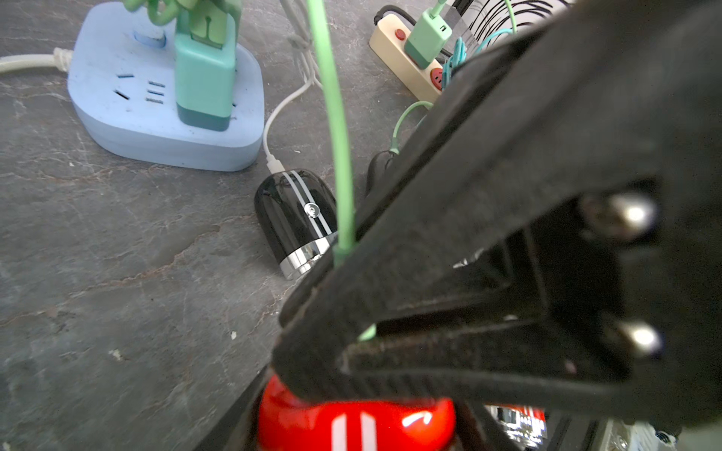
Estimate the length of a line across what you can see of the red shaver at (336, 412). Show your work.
Real size ≈ 4.9 cm
Opposite edges: (258, 412), (454, 412)
Size in pixels = 454 - 258 = 196 px
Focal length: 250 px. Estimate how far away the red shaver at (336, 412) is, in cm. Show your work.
Distance from the camera = focal length · real size / size in pixels = 250 · 4.9 / 196 = 6.2 cm
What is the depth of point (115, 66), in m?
0.143
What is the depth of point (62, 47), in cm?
16.3
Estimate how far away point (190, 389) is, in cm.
12.7
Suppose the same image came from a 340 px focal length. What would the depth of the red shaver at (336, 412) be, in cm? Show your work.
Distance from the camera = focal length · real size / size in pixels = 340 · 4.9 / 196 = 8.5 cm
